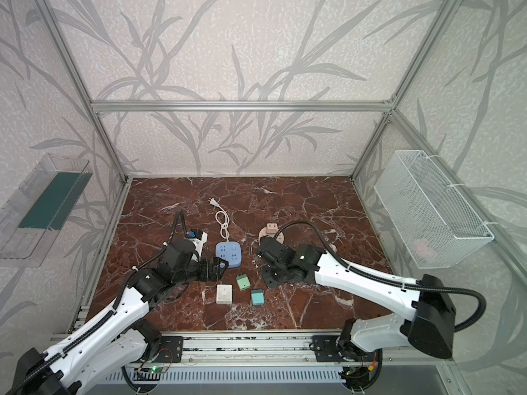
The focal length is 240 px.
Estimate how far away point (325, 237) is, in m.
1.017
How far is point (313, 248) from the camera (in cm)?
56.3
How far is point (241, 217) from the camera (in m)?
1.085
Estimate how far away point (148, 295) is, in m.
0.521
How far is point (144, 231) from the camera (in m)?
1.037
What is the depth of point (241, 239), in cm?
101.2
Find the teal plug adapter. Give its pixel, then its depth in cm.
(258, 296), 83.9 cm
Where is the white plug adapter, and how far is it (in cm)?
(224, 293), 83.9 cm
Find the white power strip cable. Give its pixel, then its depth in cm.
(222, 217), 108.1 cm
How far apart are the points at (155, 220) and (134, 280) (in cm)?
54.8
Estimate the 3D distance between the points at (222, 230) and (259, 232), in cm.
15.5
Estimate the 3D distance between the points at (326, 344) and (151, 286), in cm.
58.2
